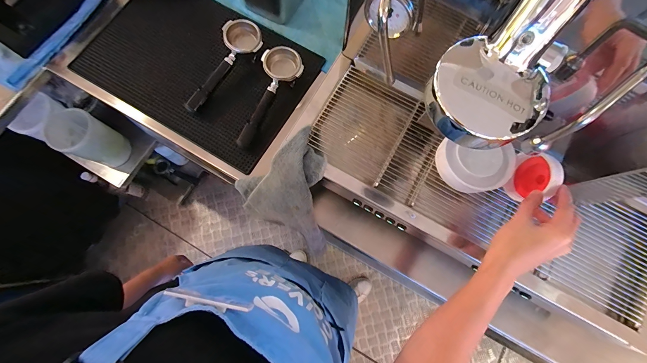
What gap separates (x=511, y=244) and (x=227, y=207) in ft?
4.161

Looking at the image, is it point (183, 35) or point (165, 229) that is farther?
point (165, 229)

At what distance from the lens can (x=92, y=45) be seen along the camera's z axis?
0.595 meters

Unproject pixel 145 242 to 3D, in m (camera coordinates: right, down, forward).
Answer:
(-0.823, 0.281, 1.278)

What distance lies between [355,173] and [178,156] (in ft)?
3.637

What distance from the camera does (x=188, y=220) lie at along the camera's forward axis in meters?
1.361

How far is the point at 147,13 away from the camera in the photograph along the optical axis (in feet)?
2.057

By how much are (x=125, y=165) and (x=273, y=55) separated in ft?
2.463

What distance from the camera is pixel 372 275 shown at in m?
1.315

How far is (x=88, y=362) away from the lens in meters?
0.187

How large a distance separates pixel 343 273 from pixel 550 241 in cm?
109.0

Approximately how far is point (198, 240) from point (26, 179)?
0.641m

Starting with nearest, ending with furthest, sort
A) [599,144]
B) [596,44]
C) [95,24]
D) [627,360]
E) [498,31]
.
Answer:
[498,31] < [596,44] < [599,144] < [627,360] < [95,24]

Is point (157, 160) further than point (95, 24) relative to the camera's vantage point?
Yes

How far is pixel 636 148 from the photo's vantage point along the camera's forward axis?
373 millimetres

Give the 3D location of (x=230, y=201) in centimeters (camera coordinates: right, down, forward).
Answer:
(-46.4, 10.0, 137.8)

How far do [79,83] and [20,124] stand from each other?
367 mm

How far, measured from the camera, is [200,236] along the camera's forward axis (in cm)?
133.9

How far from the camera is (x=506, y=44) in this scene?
222 millimetres

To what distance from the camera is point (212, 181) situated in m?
1.371

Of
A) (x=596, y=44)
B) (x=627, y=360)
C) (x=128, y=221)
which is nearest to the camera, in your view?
(x=596, y=44)

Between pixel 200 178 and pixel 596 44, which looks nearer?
pixel 596 44

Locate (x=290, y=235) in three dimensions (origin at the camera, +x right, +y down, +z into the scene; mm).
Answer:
(-160, 261, 1330)
